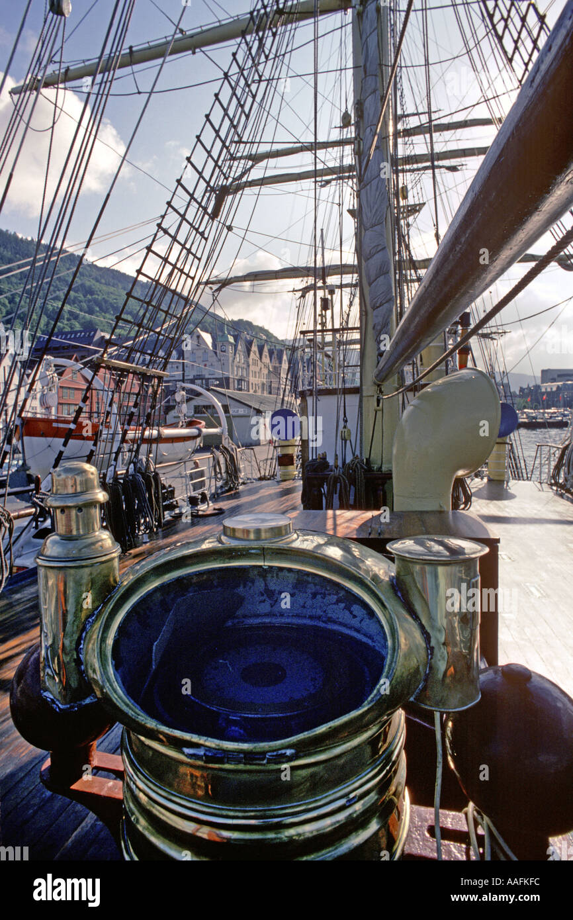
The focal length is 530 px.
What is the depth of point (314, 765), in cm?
56.6
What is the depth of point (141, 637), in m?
0.607
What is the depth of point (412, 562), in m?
0.595
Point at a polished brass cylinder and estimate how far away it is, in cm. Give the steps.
Position in the image: (257, 696)
Endpoints: (229, 520), (290, 859)
Size in the image = √((290 - 229)² + (859 - 520)²) = 344 px
Physical size ≈ 38.0 cm
Depth = focal length · physical size / size in the image = 530 · 38.0 / 344 = 58.5 cm
